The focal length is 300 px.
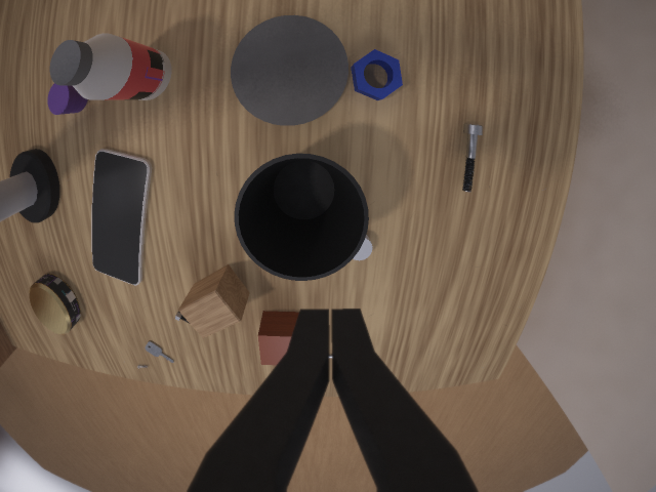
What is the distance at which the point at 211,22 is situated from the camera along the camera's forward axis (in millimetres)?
207

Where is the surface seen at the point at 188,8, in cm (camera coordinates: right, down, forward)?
(-12.9, -21.8, 19.8)

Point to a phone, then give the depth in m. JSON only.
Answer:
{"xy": [119, 214], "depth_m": 0.267}

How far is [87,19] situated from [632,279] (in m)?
0.713

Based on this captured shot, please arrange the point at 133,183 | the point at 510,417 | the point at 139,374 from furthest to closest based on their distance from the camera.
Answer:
the point at 510,417 → the point at 139,374 → the point at 133,183

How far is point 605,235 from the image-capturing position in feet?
1.007

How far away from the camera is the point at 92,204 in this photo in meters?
0.259

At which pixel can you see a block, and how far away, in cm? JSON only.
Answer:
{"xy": [215, 302], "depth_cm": 26.2}

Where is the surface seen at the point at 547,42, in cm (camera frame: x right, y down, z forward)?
(24.1, -22.3, 21.8)

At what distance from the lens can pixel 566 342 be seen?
0.372m

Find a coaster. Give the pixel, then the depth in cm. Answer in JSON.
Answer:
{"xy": [289, 70], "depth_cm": 23.0}

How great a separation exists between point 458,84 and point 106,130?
35.3 centimetres

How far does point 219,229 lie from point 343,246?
13.8 cm

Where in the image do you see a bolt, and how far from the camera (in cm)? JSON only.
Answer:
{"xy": [470, 153], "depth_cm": 25.7}

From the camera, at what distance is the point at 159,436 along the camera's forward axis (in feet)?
5.199

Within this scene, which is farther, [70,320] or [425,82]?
[70,320]

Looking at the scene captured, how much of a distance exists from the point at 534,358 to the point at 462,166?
1.369 feet

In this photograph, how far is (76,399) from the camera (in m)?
1.453

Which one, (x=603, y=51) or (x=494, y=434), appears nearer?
(x=603, y=51)

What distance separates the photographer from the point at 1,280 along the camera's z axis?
29.7 centimetres

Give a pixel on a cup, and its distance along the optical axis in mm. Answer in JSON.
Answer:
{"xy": [301, 216], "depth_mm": 285}

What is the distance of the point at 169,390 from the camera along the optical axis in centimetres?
136.6

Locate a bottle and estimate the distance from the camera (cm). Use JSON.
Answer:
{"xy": [111, 69], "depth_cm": 14.3}
